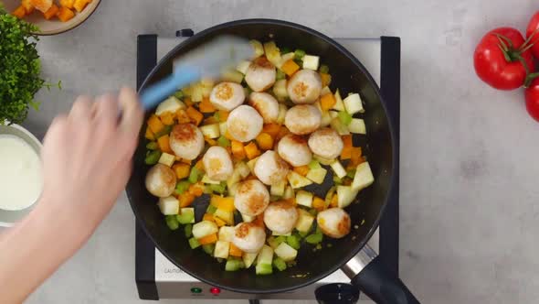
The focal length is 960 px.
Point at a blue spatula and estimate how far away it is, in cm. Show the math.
Pixel: (199, 67)
Edge pixels: (141, 100), (247, 40)
Span in the image = sqrt((247 - 141)^2 + (100 - 40)^2) = 122 px
Actual span: about 11.5 cm
Distance = focal length * actual span / span in the image = 960 * 11.5 / 122 = 90.5 cm
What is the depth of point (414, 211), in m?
1.001
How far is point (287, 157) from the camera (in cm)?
89.3
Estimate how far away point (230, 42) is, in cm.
90.0
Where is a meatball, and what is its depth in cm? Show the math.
Pixel: (244, 124)
Edge pixels: (227, 127), (263, 120)
Span in the image = sqrt((263 - 227)^2 + (127 - 120)^2) = 37 px
Actual span: about 3.5 cm
Distance = focal length * actual span / span in the image = 960 * 3.5 / 37 = 90.8 cm
